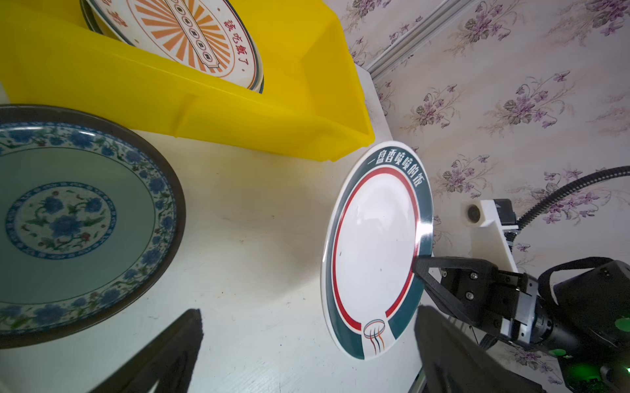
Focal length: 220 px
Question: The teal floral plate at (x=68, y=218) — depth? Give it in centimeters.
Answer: 16 centimeters.

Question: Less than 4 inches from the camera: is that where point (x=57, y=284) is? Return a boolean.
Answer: False

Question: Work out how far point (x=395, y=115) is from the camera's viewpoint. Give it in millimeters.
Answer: 755 millimeters.

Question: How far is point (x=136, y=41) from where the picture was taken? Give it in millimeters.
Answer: 188 millimeters.

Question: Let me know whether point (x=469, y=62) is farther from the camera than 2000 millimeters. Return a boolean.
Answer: False

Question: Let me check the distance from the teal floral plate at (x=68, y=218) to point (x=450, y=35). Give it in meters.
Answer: 0.87 meters.

